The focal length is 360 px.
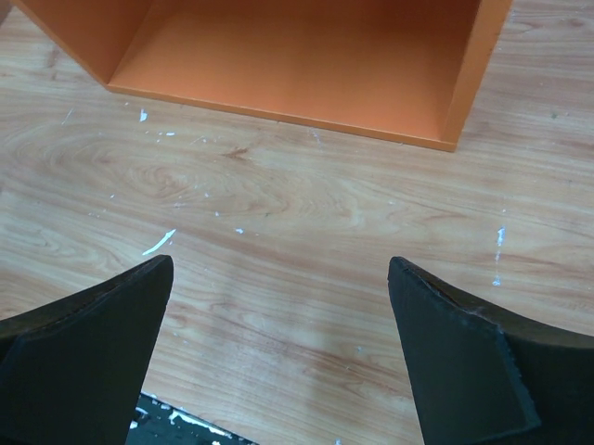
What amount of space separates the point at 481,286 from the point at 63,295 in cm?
33.1

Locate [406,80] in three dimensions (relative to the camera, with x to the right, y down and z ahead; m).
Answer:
(0.090, -0.113, 0.288)

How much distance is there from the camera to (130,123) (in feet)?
1.164

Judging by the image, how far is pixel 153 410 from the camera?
0.852 ft

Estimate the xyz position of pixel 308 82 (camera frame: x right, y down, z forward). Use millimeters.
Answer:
(12, -118, 310)

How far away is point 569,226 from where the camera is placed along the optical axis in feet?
0.783

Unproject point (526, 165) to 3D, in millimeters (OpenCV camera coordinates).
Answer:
(168, -40, 258)

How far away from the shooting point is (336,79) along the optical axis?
0.304 metres

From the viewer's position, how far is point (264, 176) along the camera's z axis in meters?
0.302

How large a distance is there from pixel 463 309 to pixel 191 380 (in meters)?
0.227

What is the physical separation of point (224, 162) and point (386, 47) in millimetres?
169

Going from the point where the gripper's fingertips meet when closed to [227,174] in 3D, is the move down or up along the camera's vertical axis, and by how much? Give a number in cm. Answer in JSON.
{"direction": "up", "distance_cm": 5.9}

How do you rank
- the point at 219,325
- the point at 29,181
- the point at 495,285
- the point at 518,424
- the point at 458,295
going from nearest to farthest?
1. the point at 518,424
2. the point at 458,295
3. the point at 495,285
4. the point at 219,325
5. the point at 29,181

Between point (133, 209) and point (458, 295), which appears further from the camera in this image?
point (133, 209)

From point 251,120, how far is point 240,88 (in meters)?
0.031

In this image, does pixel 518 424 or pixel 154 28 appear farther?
pixel 154 28

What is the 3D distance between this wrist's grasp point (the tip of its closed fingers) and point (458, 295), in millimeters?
71

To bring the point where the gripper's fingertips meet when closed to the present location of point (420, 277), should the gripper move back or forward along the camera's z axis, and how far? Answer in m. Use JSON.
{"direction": "back", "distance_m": 0.031}

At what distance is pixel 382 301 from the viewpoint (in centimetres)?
25.0

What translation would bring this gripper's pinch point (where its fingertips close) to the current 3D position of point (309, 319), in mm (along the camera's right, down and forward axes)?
(17, 51, 107)

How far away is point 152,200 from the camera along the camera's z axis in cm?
31.9

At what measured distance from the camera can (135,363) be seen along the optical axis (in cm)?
11.8

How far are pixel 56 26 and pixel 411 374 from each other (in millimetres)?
371

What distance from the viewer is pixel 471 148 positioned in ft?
0.889

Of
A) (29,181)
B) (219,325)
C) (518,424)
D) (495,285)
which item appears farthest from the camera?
(29,181)

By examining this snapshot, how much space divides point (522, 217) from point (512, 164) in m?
0.041

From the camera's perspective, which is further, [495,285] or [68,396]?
[495,285]
